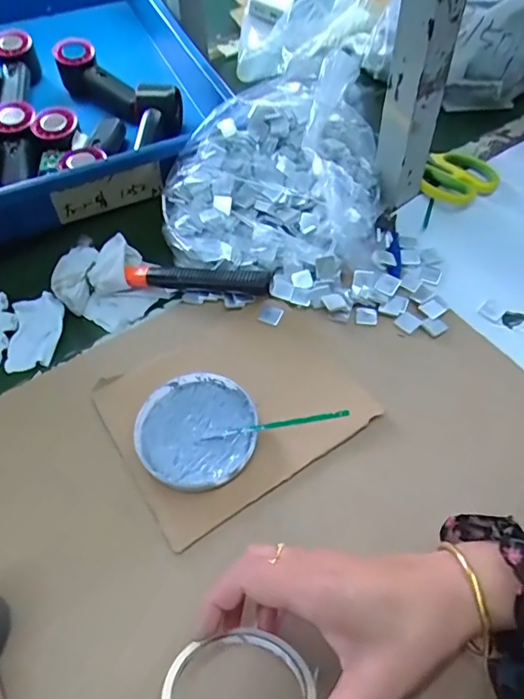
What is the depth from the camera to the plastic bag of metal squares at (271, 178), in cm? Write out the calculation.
Edge pixels: (332, 50), (332, 277)
Physical size across the view ≈ 25.2 cm
Apparent size = 277 − 50 = 227 px
Focal length ≈ 510 px
Distance from the camera = focal length × physical size / apparent size = 510 × 25.2 / 227 = 56.6 cm
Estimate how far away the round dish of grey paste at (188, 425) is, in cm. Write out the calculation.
Edge pixels: (133, 433), (257, 434)
Physical size across the view ≈ 10.5 cm
Apparent size = √((257 − 133)² + (434 − 433)²) = 124 px
Distance from the camera = focal length × physical size / apparent size = 510 × 10.5 / 124 = 43.2 cm
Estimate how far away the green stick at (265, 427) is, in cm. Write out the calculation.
Edge pixels: (201, 438), (349, 412)
Physical size across the view ≈ 12.2 cm
Apparent size = √((349 − 201)² + (438 − 412)²) = 150 px
Distance from the camera = focal length × physical size / apparent size = 510 × 12.2 / 150 = 41.5 cm
